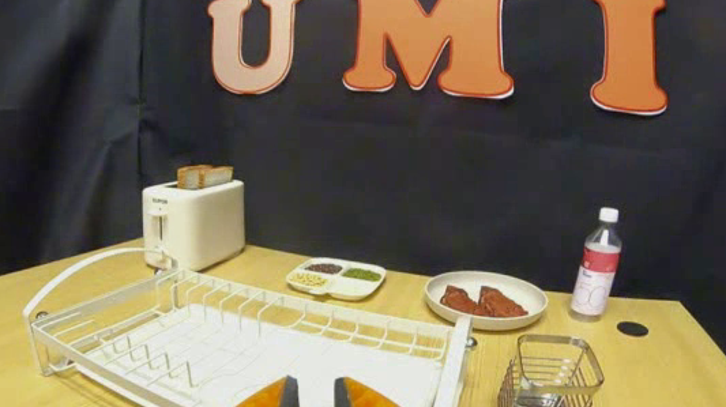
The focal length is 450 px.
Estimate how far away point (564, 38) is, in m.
0.690
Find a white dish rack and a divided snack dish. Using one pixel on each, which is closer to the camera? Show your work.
White dish rack: at (187, 339), depth: about 49.3 cm
Divided snack dish: at (327, 285), depth: about 70.3 cm
Depths: 49.3 < 70.3
Answer: white dish rack
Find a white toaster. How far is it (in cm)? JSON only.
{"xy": [194, 219], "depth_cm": 71.0}
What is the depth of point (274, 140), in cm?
100.5
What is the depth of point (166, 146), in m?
1.169
